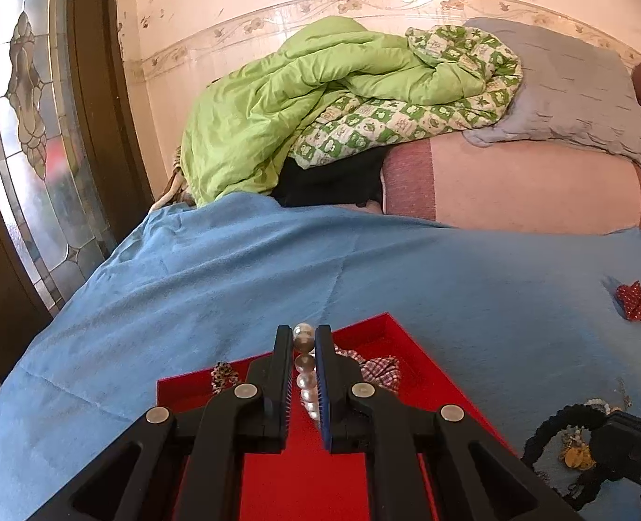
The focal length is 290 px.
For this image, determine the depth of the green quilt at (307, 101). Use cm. 56.4 centimetres
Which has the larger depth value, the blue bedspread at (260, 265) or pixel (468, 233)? pixel (468, 233)
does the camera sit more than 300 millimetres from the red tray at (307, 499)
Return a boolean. false
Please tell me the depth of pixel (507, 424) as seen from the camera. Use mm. 185 millimetres
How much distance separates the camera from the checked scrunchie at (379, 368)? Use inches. 9.0 inches
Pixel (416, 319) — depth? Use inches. 12.6 inches
